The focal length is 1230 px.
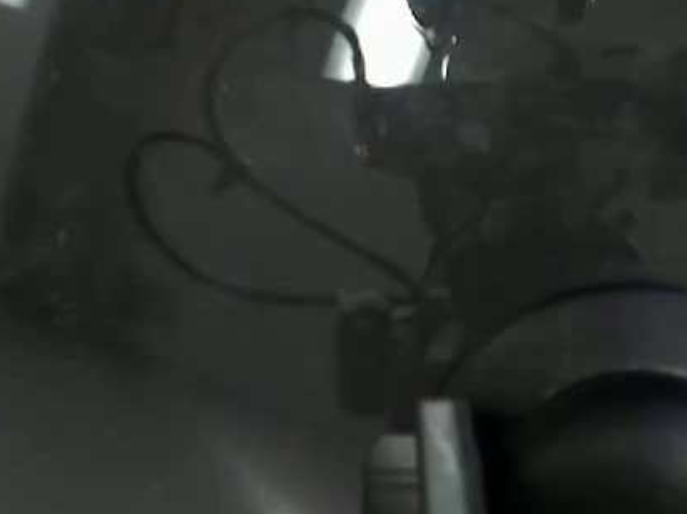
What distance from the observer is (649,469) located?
5.73 inches

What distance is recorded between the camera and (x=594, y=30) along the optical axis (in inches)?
7.42

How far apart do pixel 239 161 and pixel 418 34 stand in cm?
3.4

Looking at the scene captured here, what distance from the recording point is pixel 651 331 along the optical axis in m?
0.156

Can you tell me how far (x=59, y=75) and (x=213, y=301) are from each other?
4.2cm

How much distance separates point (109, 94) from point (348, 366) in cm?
5.7

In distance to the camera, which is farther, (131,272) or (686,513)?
(131,272)

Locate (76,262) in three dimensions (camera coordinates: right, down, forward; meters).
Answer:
(-0.042, 0.001, 0.198)

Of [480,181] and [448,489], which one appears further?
[480,181]

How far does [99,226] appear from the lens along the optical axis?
0.197 metres

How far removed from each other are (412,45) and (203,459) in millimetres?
75

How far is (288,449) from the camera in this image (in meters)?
0.201

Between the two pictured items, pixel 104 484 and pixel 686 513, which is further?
pixel 104 484

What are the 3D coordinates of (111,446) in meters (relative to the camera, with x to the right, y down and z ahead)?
(-0.038, 0.031, 0.203)

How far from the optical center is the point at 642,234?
7.57 inches

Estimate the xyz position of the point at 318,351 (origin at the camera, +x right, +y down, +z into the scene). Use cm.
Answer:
(-0.4, 1.5, 19.8)

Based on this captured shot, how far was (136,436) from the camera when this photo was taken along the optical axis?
0.663 feet

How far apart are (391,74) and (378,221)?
0.075 feet

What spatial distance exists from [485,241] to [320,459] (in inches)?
1.78

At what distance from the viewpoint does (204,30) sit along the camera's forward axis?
0.191m

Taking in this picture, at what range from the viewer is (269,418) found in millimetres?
200
